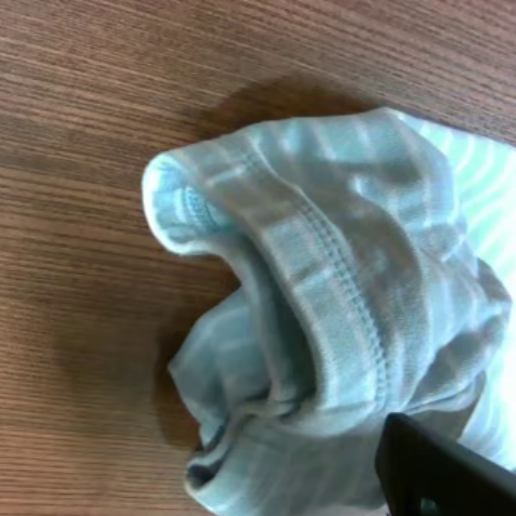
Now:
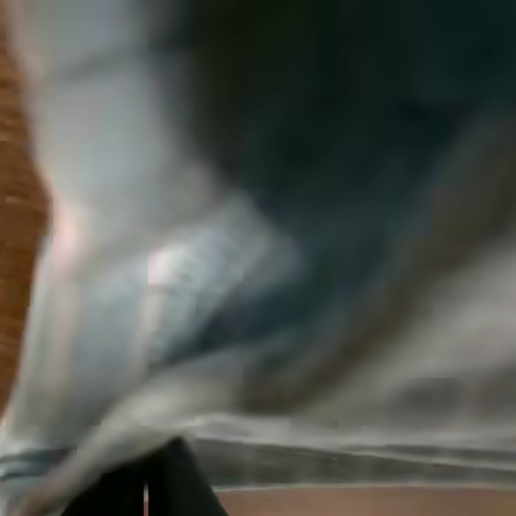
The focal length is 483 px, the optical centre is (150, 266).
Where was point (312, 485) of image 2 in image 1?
out of view
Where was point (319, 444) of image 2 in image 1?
out of view
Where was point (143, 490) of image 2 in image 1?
on the gripper
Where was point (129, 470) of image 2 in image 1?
on the gripper
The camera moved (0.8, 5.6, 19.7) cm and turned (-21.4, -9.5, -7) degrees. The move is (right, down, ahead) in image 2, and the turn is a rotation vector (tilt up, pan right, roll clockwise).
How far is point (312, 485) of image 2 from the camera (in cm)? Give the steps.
Match in image 1: out of view, so can't triangulate
Depth: about 11.8 cm
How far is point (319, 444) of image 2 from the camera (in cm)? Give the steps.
Match in image 1: out of view, so can't triangulate
Depth: about 10.1 cm
